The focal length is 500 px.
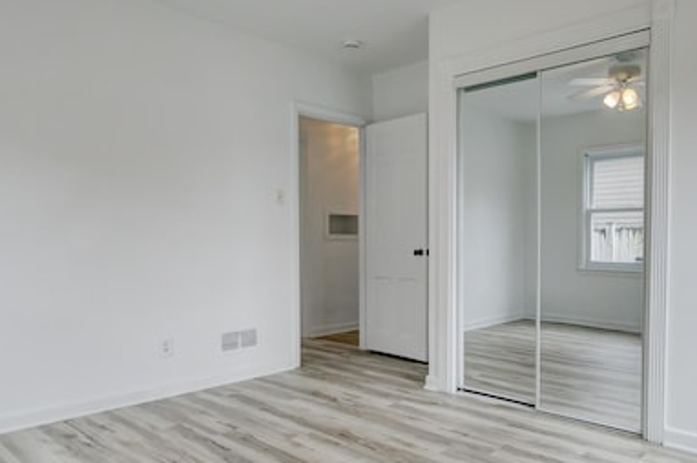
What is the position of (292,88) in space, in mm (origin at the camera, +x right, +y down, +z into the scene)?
(-451, -1263, 4587)

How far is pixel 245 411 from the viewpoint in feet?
11.4

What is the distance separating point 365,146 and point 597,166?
8.13 ft

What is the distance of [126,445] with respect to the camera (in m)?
2.98

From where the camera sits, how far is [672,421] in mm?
2442

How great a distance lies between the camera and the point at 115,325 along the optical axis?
366 centimetres

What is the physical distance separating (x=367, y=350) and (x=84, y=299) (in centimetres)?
251

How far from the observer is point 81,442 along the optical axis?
306 cm

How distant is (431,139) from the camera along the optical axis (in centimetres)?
373

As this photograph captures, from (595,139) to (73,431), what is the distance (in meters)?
3.62

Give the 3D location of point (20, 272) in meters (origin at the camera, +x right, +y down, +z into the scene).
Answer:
(-1.89, 0.25, 3.32)

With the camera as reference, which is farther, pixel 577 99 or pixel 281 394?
pixel 281 394

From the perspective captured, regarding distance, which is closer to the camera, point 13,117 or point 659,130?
point 659,130

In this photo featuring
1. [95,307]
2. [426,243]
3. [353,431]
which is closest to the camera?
[353,431]

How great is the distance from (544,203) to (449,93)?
3.53 ft

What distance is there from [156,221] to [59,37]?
4.18 feet

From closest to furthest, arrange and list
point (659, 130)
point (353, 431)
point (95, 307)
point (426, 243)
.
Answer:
point (659, 130)
point (353, 431)
point (95, 307)
point (426, 243)

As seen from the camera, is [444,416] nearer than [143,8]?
Yes

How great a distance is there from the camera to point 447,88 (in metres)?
3.64

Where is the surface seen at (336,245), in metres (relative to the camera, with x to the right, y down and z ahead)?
(-0.10, 0.18, 6.31)

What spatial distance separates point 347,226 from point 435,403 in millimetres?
3353

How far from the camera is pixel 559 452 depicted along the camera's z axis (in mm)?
2486

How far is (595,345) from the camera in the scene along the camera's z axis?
303 cm
